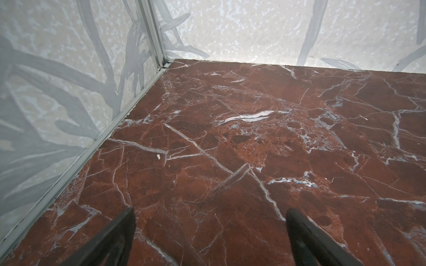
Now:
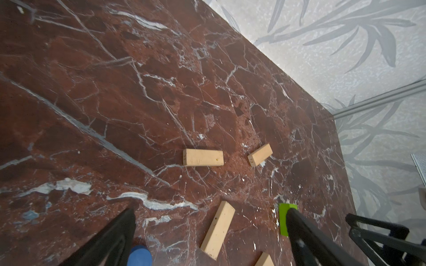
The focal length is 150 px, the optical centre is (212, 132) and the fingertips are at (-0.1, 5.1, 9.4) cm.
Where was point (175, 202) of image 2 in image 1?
out of view
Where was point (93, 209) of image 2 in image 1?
out of view
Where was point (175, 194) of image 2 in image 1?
out of view
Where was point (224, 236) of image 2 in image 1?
out of view
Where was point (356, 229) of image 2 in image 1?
out of view
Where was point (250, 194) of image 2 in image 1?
out of view
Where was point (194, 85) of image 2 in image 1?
[346, 173]
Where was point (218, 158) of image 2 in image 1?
out of view
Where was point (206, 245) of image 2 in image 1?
out of view
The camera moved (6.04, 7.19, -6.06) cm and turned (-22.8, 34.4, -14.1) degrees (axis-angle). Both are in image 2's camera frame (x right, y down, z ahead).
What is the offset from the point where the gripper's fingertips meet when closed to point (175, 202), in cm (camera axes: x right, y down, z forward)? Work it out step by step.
In image 1: out of view, so can't triangulate
Depth ~ 22.6 cm
Right of the camera ~ -5.5 cm
Down from the camera ~ 10.0 cm
Offset = (right, down, depth) - fingertips = (-5.5, 10.0, 22.6) - (-0.1, 5.1, 9.4) = (-5.4, 4.9, 13.2) cm
Between the fingers? no
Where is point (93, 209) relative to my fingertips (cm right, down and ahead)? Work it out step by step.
In image 1: out of view, so can't triangulate
Depth ~ 17.3 cm
Right of the camera ~ -13.7 cm
Down from the camera ~ 8.4 cm
Offset = (right, down, depth) - fingertips = (-13.7, 8.4, 17.3) - (-0.1, 5.1, 9.4) = (-13.6, 3.3, 7.9) cm
Between the fingers? no
